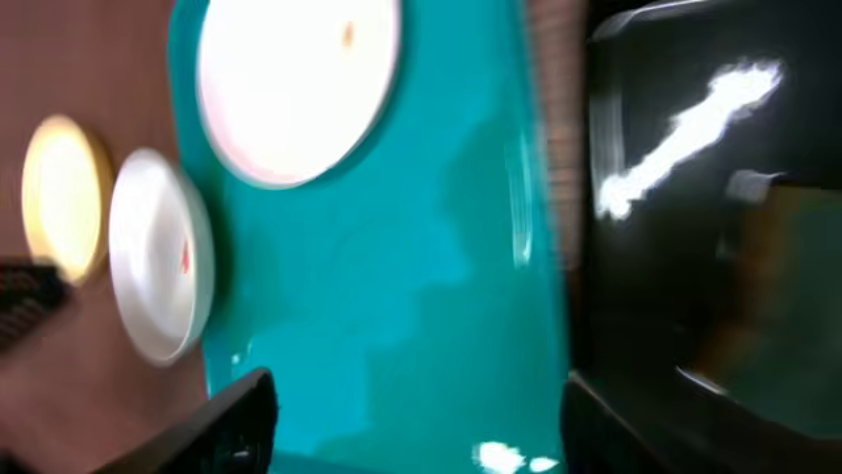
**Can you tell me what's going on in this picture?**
A gripper's dark fingers reach in over a teal tray, with pale round dishes near its left side and a shiny black surface to the right.

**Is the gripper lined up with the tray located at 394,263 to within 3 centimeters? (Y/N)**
N

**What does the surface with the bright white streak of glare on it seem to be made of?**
It looks like glossy black plastic, though it could be another shiny material.

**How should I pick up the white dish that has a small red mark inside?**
Grip it gently by the rim and lift it slowly so it doesn't slip or knock the dish beside it.

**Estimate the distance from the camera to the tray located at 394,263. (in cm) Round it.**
29 centimeters

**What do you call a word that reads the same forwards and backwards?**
A palindrome

